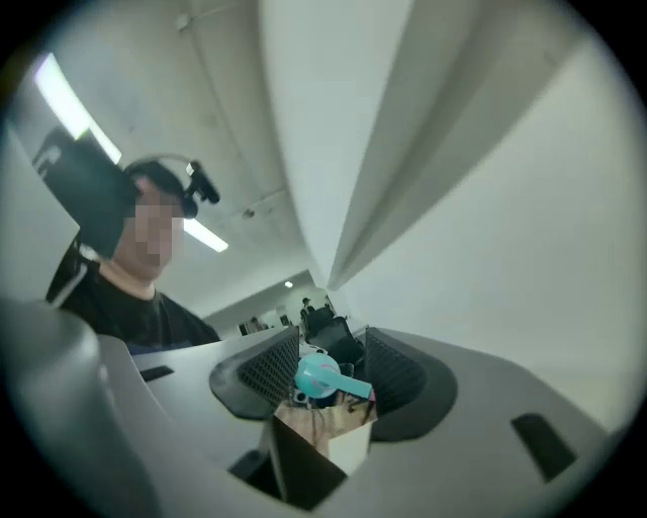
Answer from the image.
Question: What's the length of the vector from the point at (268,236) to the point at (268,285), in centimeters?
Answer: 120.8

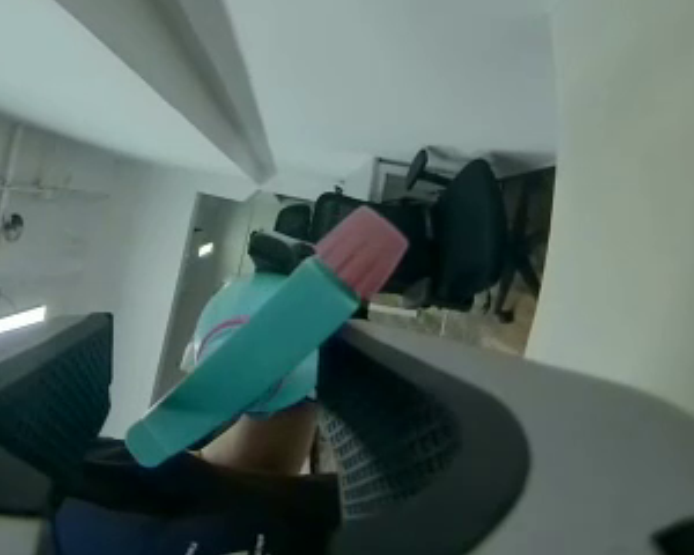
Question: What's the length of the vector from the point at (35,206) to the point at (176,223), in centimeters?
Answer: 144.3

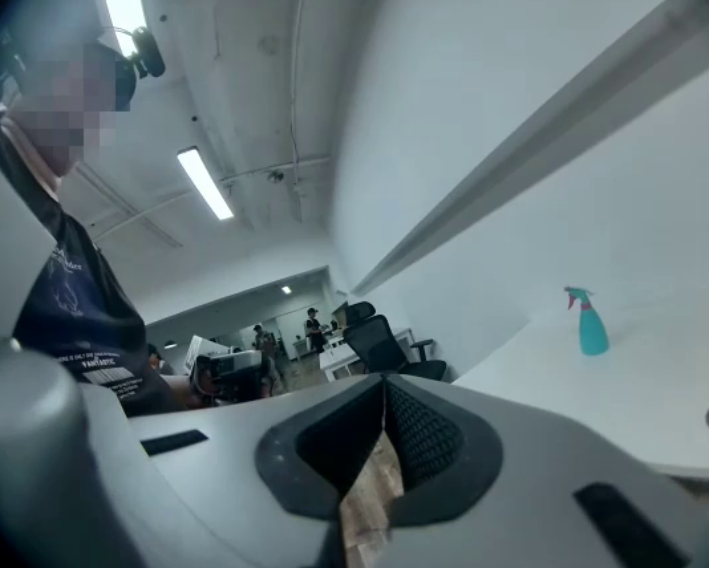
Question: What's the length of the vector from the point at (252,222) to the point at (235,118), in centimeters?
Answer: 197.9

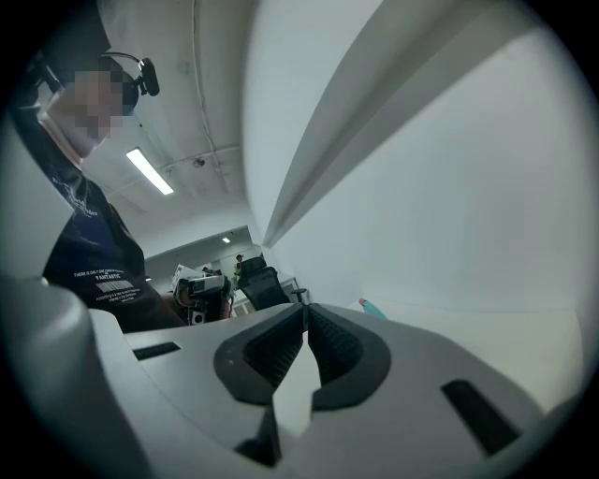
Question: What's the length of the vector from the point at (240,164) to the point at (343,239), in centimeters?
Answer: 287.8

